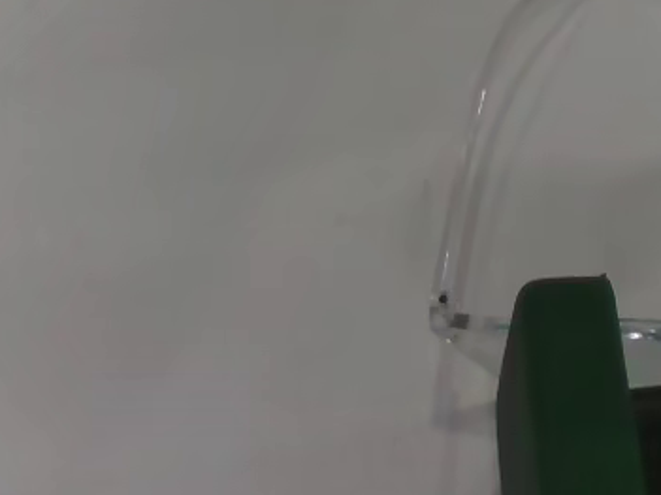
The spot at (113, 428) appears at a camera distance of 36 cm.
The depth of the spot at (339, 394) is 34 cm.
The z-distance from the camera to the spot at (4, 309) is 41 cm.
The distance from the camera to the spot at (345, 490) comes out to 32 cm.
From the viewpoint of this photo, the spot at (215, 367) is 36 cm away.
In camera coordinates, the spot at (409, 211) has a depth of 35 cm.
The spot at (179, 401) sits 36 cm from the camera.
The 3D distance between the spot at (345, 490) and the spot at (113, 428) comes to 8 cm.
